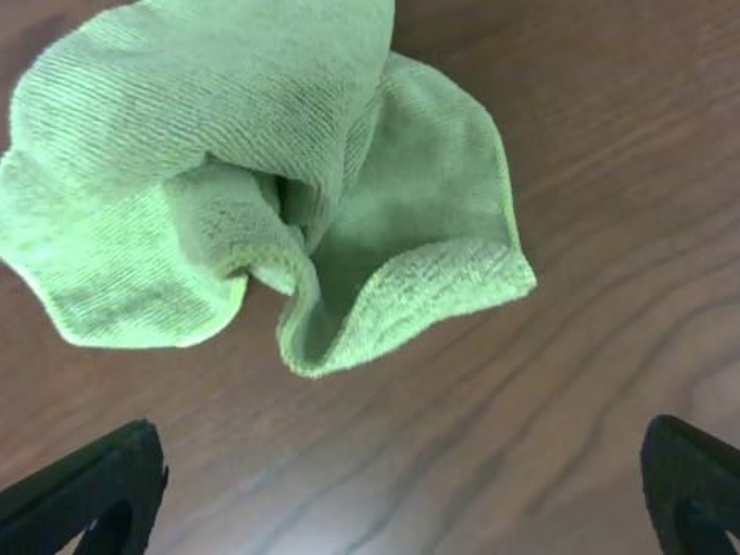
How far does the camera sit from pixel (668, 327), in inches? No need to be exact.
Roughly 8 inches from the viewpoint.
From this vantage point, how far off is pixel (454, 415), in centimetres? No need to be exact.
20 centimetres from the camera.
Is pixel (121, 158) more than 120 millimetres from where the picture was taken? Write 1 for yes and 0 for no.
1
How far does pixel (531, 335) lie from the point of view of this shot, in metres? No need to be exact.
Estimated at 0.20 metres.
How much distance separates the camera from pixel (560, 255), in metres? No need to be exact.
Roughly 0.21 metres from the viewpoint.
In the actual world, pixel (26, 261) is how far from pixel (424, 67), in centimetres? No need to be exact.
That's roughly 18 centimetres.
